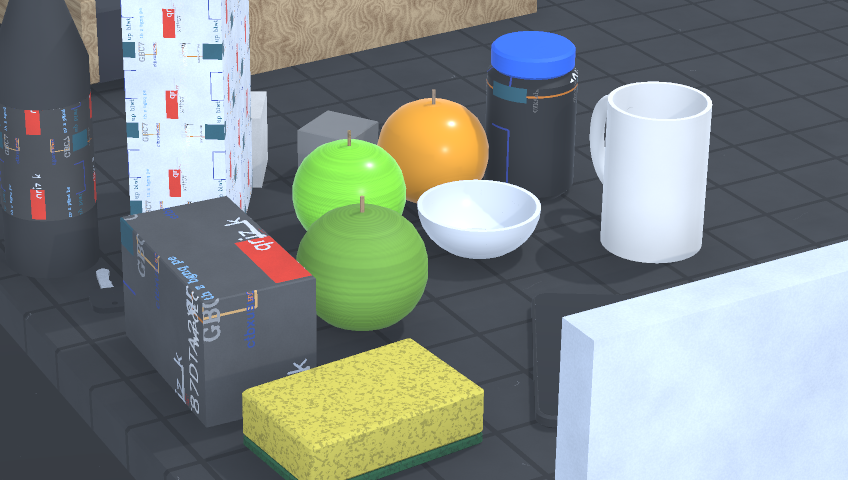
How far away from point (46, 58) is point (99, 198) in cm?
18.8

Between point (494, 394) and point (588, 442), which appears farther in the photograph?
point (494, 394)

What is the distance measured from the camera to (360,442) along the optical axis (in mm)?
1185

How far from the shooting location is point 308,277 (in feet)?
4.080

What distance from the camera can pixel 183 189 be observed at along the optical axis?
1.370m

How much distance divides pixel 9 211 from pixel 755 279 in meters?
0.703

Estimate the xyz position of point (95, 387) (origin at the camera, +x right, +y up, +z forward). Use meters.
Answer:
(-0.190, -0.085, 1.289)

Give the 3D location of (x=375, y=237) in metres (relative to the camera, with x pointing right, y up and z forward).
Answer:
(-0.029, 0.001, 1.318)

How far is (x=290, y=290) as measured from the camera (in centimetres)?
123.9

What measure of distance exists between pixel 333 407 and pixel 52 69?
0.995 ft

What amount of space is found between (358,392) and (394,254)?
4.93 inches

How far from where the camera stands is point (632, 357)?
2.569 feet

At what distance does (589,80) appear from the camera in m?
1.732

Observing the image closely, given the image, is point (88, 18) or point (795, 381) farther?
point (88, 18)

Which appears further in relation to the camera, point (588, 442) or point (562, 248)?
point (562, 248)

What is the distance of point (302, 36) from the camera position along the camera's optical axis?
174.6cm

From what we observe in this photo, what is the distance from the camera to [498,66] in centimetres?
149.4
